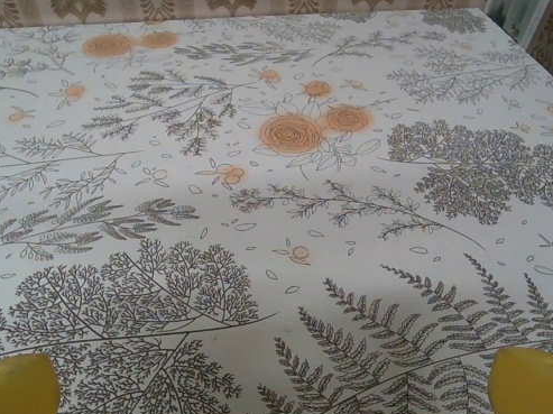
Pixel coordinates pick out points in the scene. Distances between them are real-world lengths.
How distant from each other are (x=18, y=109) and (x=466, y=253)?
0.290 meters

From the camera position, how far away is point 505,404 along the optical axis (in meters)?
0.090

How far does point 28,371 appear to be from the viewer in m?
0.083

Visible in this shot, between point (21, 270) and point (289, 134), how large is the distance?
16.8 cm

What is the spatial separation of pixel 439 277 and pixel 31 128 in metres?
0.256

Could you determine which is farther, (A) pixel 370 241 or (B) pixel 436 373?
(A) pixel 370 241

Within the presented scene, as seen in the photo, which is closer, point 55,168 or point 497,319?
point 497,319

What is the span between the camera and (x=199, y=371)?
0.174 metres

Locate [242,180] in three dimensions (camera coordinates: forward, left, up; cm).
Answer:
(24.8, 1.9, 1.5)

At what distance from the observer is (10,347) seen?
177mm

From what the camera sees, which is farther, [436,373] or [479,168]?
[479,168]

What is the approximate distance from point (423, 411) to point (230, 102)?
219 millimetres

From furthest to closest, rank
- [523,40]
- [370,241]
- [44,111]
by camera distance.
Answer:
[523,40], [44,111], [370,241]

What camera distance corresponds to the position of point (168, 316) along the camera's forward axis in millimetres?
189

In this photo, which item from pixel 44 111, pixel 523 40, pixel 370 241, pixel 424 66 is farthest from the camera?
pixel 523 40

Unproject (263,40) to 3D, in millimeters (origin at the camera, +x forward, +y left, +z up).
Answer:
(362, 11, 138)

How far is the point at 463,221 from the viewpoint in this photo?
233mm

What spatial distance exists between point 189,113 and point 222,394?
185mm

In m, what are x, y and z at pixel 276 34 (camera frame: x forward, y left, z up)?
(0.370, 0.000, 0.147)

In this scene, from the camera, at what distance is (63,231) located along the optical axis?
21.9 cm

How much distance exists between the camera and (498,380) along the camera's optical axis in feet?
0.302

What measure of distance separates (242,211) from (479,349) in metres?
0.128

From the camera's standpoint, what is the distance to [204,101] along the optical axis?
11.79 inches
